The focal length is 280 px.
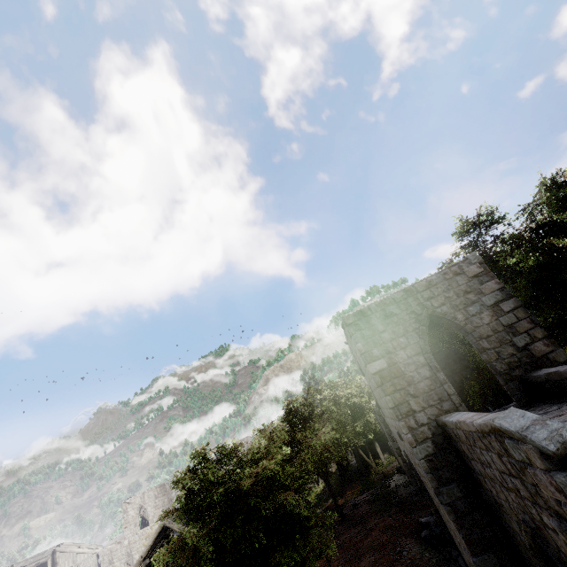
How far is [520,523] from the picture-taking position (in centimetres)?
650

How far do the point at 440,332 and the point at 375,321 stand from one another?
3.34 meters

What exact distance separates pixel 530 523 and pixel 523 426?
3.29 metres

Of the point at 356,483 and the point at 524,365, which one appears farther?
the point at 356,483

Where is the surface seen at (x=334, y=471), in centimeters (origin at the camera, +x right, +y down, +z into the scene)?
(847, 3131, 4716)

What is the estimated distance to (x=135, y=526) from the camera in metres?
39.7

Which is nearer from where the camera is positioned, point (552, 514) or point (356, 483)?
point (552, 514)

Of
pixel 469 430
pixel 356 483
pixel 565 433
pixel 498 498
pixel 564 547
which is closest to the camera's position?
pixel 565 433

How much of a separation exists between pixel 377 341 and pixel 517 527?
19.3 ft

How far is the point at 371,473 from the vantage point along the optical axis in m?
29.8

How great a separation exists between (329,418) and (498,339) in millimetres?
12178

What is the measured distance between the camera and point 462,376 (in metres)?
14.6

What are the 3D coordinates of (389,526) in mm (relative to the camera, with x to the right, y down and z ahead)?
(5750, 13209, 15398)

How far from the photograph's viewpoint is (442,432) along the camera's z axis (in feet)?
30.8

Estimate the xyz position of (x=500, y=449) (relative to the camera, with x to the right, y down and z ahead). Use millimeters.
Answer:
(4334, 3323, 5672)

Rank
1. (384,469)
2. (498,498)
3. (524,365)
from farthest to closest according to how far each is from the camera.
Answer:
(384,469), (524,365), (498,498)

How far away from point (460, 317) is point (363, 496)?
1860cm

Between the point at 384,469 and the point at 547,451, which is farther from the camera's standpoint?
the point at 384,469

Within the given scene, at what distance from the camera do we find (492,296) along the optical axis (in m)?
10.6

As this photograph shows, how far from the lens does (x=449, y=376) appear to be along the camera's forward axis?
14773mm

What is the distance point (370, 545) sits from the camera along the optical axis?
566 inches

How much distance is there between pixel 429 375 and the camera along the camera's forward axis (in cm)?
1013

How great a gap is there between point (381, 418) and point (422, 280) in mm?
12080
